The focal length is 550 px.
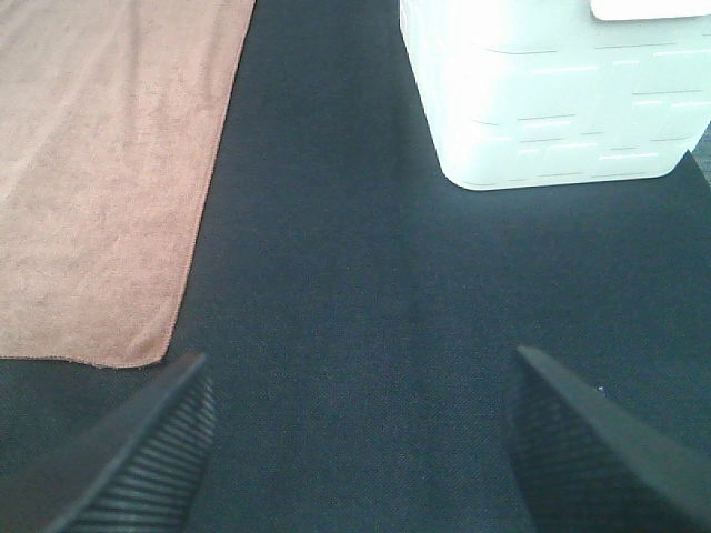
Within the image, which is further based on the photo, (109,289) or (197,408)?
(109,289)

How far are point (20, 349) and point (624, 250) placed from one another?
452 millimetres

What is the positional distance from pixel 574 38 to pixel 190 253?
12.41 inches

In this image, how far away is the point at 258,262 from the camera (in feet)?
1.423

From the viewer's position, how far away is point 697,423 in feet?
1.165

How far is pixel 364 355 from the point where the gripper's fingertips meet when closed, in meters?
0.268

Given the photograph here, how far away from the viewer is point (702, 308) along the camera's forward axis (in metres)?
0.412

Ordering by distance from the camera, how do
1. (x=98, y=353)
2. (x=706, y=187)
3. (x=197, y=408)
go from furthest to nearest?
(x=706, y=187)
(x=98, y=353)
(x=197, y=408)

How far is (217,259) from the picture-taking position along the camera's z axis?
0.435 m

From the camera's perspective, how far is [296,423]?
1.162 feet

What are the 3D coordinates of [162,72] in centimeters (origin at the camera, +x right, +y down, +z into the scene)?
(-20.3, -18.4, 59.0)

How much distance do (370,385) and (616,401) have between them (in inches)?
6.27

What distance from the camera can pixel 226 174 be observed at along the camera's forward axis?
0.495 m

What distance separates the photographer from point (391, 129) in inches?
21.28

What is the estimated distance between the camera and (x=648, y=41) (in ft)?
1.222

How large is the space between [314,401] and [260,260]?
4.92 inches

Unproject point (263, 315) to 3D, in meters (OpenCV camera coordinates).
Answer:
(-0.067, 0.050, 0.404)

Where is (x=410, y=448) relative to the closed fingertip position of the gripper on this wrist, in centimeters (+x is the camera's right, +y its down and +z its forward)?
(3.4, 9.3, 22.5)

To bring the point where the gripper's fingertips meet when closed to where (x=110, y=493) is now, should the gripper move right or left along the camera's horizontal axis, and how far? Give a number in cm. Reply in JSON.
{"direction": "left", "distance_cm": 3.2}

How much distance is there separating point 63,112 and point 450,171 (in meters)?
0.376

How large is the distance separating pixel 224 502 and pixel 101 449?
275mm

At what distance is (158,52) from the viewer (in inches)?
24.07

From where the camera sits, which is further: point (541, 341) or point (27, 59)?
point (27, 59)

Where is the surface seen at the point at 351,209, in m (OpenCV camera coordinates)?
(-0.004, -0.032, 0.472)

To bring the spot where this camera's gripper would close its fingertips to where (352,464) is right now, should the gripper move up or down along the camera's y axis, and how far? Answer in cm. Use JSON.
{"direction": "down", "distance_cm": 10.1}

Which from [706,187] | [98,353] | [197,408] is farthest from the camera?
[706,187]

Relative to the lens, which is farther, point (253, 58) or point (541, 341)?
point (253, 58)
